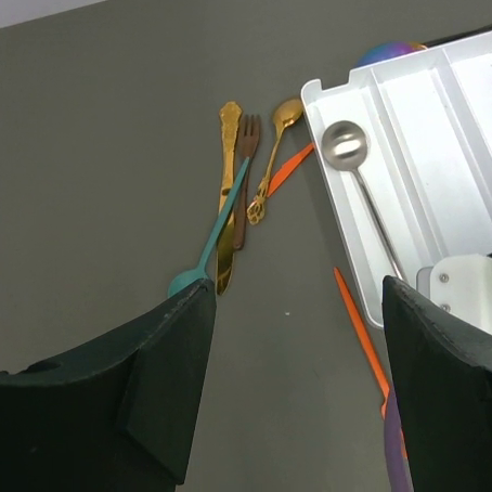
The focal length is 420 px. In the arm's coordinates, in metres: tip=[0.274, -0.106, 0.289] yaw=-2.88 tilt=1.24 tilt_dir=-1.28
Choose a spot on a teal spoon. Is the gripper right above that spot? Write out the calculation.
Teal spoon: at (217, 229)
Going straight down, the gripper lands at: (324, 355)
Error right in the picture ≈ -0.109 m
Error up in the picture ≈ 0.127 m
Picture right, in the arm's axes = (cos(yaw), sin(yaw)) = (cos(-2.88), sin(-2.88)) = (-0.966, -0.259)
Picture up, in the arm's axes = (-sin(yaw), cos(yaw)) = (0.259, -0.966)
Move = error right × picture right + error up × picture up = -0.109 × (-0.966, -0.259) + 0.127 × (0.259, -0.966) = (0.138, -0.094) m
Target = tip + move = (0.274, -0.106) + (0.138, -0.094) = (0.412, -0.200) m
Distance to move = √(0.138² + (-0.094)²) = 0.167 m
Lined up (within 0.02 m)? 0.167 ≥ 0.02, so no
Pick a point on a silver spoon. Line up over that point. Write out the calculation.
Silver spoon: at (345, 142)
Going straight down, the gripper lands at: (324, 355)
Error right in the picture ≈ 0.028 m
Error up in the picture ≈ 0.208 m
Picture right, in the arm's axes = (cos(yaw), sin(yaw)) = (cos(-2.88), sin(-2.88)) = (-0.966, -0.259)
Picture up, in the arm's axes = (-sin(yaw), cos(yaw)) = (0.259, -0.966)
Move = error right × picture right + error up × picture up = 0.028 × (-0.966, -0.259) + 0.208 × (0.259, -0.966) = (0.027, -0.208) m
Target = tip + move = (0.274, -0.106) + (0.027, -0.208) = (0.301, -0.314) m
Distance to move = √(0.027² + (-0.208)²) = 0.210 m
Lined up to begin with (within 0.02 m)? 0.210 ≥ 0.02, so no
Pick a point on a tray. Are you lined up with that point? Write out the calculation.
Tray: at (477, 124)
Going straight down, the gripper lands at: (324, 355)
Error right in the picture ≈ 0.171 m
Error up in the picture ≈ 0.235 m
Picture right, in the arm's axes = (cos(yaw), sin(yaw)) = (cos(-2.88), sin(-2.88)) = (-0.966, -0.259)
Picture up, in the arm's axes = (-sin(yaw), cos(yaw)) = (0.259, -0.966)
Move = error right × picture right + error up × picture up = 0.171 × (-0.966, -0.259) + 0.235 × (0.259, -0.966) = (-0.104, -0.271) m
Target = tip + move = (0.274, -0.106) + (-0.104, -0.271) = (0.170, -0.377) m
Distance to move = √((-0.104)² + (-0.271)²) = 0.290 m
Lined up (within 0.02 m)? 0.290 ≥ 0.02, so no
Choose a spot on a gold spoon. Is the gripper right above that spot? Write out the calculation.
Gold spoon: at (289, 112)
Going straight down, the gripper lands at: (324, 355)
Error right in the picture ≈ -0.031 m
Error up in the picture ≈ 0.265 m
Picture right, in the arm's axes = (cos(yaw), sin(yaw)) = (cos(-2.88), sin(-2.88)) = (-0.966, -0.259)
Picture up, in the arm's axes = (-sin(yaw), cos(yaw)) = (0.259, -0.966)
Move = error right × picture right + error up × picture up = -0.031 × (-0.966, -0.259) + 0.265 × (0.259, -0.966) = (0.099, -0.248) m
Target = tip + move = (0.274, -0.106) + (0.099, -0.248) = (0.373, -0.354) m
Distance to move = √(0.099² + (-0.248)²) = 0.267 m
Lined up (within 0.02 m)? 0.267 ≥ 0.02, so no
